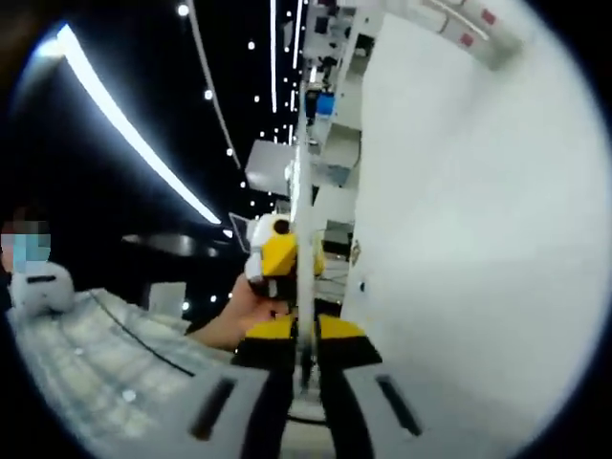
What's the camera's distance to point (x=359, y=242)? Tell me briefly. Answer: Relative to the camera, point (x=359, y=242) sits at a depth of 54.9 cm.
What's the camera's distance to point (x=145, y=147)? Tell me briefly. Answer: Relative to the camera, point (x=145, y=147) sits at a depth of 139.2 cm.
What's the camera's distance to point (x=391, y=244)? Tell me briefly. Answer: Relative to the camera, point (x=391, y=244) sits at a depth of 35.1 cm.
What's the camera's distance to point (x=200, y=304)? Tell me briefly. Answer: Relative to the camera, point (x=200, y=304) sits at a depth of 384.8 cm.
